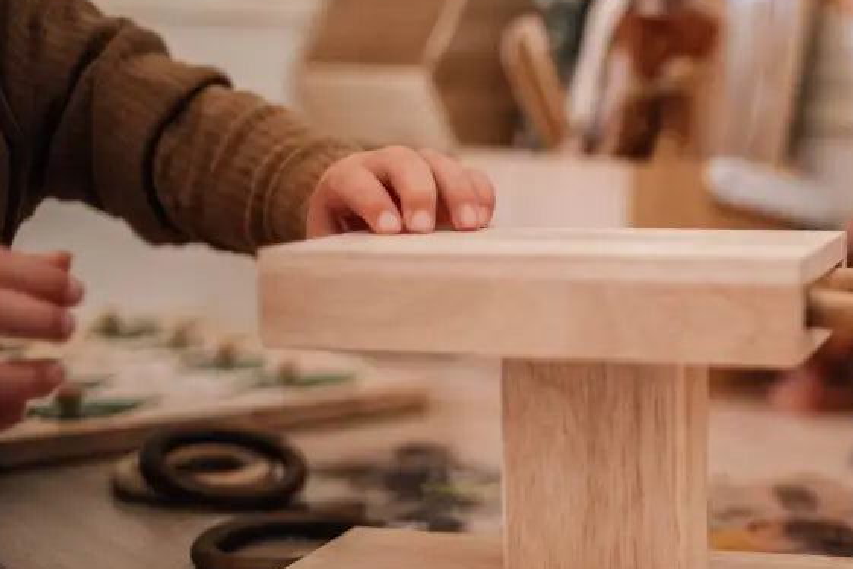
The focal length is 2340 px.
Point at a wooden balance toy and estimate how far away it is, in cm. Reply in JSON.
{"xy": [633, 492], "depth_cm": 78.9}
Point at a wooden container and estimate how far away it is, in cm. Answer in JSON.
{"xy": [414, 55], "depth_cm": 139.6}
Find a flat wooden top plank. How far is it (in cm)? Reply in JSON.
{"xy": [587, 256], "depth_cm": 75.5}
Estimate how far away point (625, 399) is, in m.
0.779
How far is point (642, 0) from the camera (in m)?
1.313
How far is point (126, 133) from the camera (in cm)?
103.5
